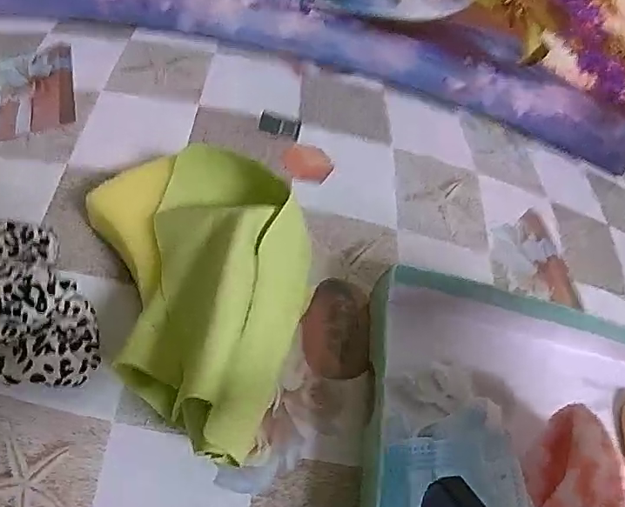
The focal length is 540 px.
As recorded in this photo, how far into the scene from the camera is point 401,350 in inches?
9.88

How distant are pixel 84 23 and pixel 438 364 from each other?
338 millimetres

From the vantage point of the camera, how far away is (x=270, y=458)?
0.209m

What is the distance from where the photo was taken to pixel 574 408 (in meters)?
0.212

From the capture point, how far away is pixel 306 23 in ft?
1.186

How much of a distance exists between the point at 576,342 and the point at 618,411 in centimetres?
5.2

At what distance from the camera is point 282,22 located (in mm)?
360

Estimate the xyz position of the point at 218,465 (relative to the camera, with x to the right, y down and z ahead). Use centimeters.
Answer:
(-3.6, 8.6, 20.2)

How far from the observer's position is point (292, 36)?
36.8 cm

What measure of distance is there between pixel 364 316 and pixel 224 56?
0.212 meters

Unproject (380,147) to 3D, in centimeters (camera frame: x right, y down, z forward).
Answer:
(4.5, -6.8, 33.8)

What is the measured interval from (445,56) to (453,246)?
0.523ft

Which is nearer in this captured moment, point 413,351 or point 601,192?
point 413,351

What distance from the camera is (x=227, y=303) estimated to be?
17.6cm

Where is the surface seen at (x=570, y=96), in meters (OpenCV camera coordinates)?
(0.214, -0.131, 0.387)

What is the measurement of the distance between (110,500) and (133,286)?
0.099 metres

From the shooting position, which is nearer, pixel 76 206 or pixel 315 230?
pixel 76 206

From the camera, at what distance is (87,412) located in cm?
19.8

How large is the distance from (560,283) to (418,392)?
142mm

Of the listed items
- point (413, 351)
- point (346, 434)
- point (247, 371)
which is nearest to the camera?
point (247, 371)

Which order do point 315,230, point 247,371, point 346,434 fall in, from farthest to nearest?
1. point 315,230
2. point 346,434
3. point 247,371

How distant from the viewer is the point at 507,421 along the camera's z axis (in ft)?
0.815

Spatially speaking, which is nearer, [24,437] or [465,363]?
[24,437]
